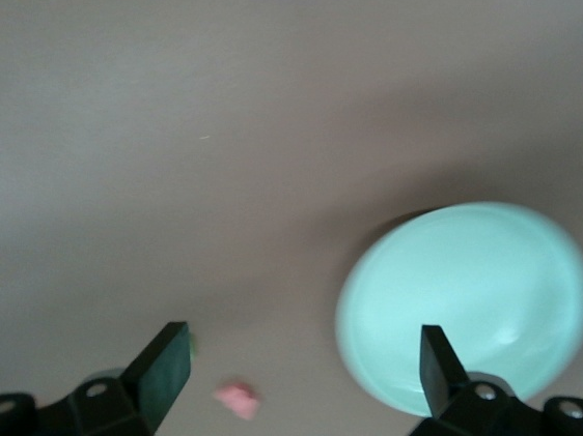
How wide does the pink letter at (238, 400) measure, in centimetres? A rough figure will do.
4
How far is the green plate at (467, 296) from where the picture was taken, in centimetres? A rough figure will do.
34
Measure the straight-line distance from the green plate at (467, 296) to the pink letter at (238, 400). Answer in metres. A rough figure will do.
0.23
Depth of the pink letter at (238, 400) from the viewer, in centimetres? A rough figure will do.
36
